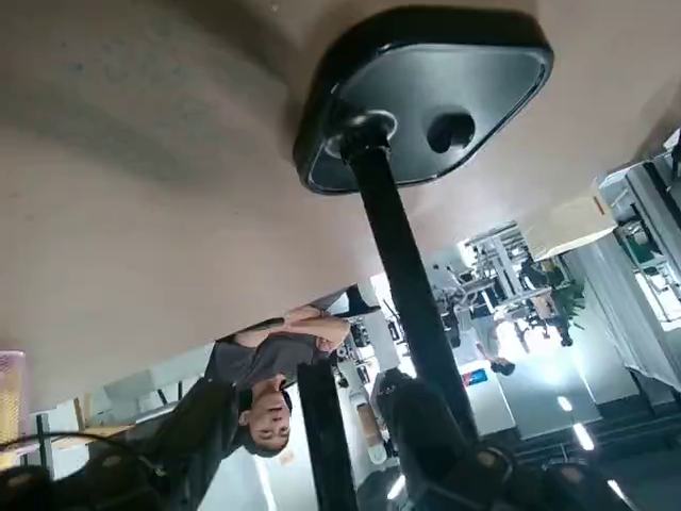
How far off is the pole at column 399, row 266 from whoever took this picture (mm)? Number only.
187
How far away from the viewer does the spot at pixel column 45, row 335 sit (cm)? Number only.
40.2
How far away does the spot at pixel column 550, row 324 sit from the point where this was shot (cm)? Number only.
561.2
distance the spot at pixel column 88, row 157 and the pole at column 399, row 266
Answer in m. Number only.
0.150
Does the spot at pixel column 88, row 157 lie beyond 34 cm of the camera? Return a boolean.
False
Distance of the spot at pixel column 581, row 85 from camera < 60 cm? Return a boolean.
True
